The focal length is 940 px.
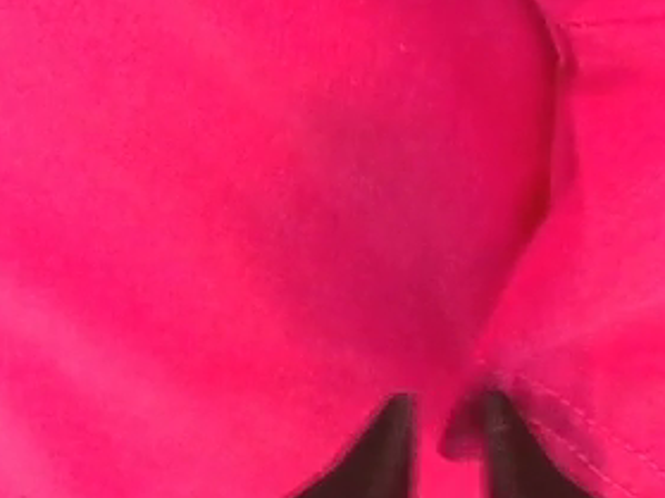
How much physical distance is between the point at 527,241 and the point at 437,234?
1.5 centimetres

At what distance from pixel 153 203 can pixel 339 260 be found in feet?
0.102

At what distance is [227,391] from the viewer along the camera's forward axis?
16.8cm

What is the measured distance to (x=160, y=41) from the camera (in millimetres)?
144

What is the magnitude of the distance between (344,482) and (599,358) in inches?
2.63

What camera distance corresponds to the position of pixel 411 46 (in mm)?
141

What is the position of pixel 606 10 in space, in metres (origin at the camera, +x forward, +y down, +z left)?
(0.131, -0.034, -0.039)

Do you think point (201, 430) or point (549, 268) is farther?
point (201, 430)

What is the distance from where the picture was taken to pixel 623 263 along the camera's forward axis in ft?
0.472

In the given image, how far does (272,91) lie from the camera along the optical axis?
148 mm

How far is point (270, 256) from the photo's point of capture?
15.8 cm

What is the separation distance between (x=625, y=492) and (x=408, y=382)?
45mm

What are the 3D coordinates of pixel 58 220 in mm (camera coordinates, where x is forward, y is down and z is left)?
(157, -4, 43)

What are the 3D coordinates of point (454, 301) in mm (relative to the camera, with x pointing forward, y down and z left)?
(156, 9, -20)

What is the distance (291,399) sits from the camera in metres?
0.168

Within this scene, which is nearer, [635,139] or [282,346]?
[635,139]

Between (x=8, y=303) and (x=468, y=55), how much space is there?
87 mm

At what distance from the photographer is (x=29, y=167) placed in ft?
0.507

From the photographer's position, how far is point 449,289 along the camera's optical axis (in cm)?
15.5

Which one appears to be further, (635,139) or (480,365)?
(480,365)

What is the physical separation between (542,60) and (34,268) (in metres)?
0.089
